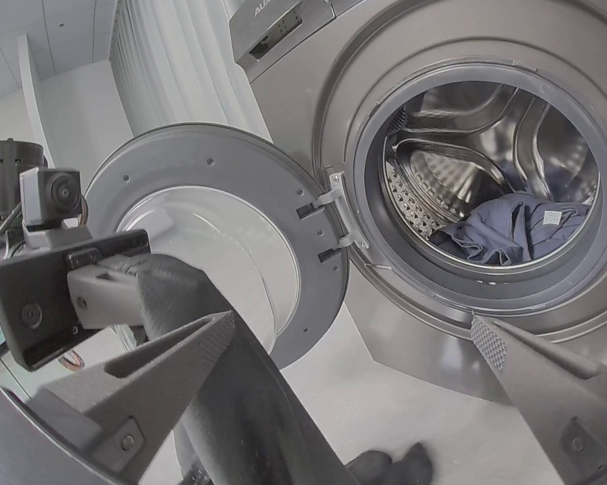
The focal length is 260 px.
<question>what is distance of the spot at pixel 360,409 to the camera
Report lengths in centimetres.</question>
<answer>Around 57.7 cm.</answer>
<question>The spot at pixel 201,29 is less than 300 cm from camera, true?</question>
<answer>Yes</answer>
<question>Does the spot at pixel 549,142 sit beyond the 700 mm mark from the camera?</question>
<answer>No</answer>
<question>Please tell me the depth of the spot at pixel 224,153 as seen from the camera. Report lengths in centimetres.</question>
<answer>Estimated at 32.7 cm.</answer>
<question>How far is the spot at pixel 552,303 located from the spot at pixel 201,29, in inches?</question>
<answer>It comes to 70.9 in.</answer>
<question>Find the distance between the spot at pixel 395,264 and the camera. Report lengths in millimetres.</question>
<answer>Approximately 383 mm.</answer>
